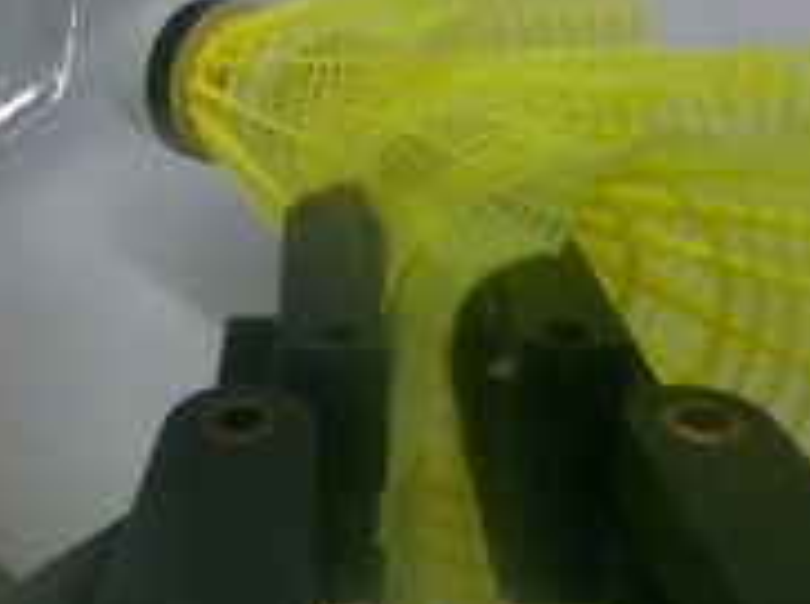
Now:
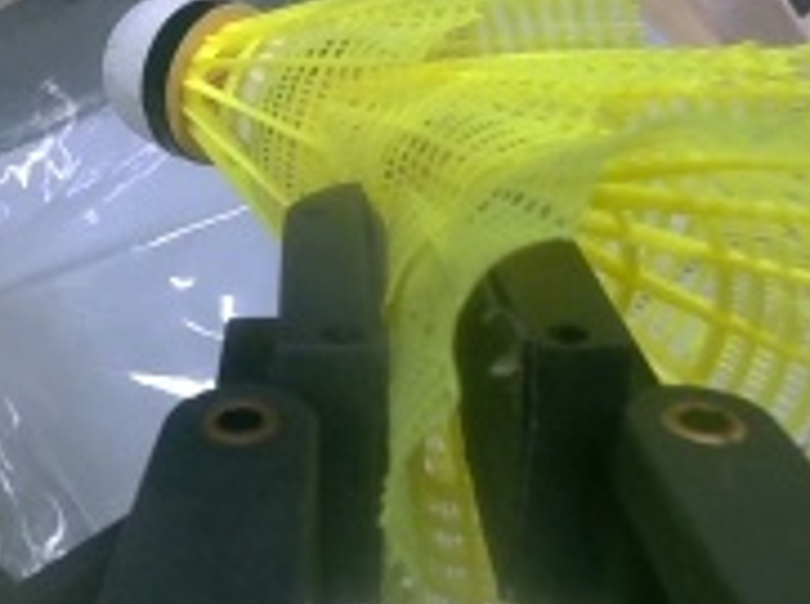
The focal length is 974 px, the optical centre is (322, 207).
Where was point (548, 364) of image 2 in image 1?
on the gripper
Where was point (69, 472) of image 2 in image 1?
out of view
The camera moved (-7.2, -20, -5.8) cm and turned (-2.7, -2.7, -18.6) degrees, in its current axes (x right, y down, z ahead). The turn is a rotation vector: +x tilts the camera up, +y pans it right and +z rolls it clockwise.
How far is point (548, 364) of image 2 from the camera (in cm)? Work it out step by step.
Same point in image 1: it moves with the camera, so can't triangulate
Estimated depth ≈ 7.2 cm
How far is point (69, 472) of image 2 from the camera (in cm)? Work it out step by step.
Same point in image 1: out of view, so can't triangulate
Estimated depth ≈ 33.0 cm
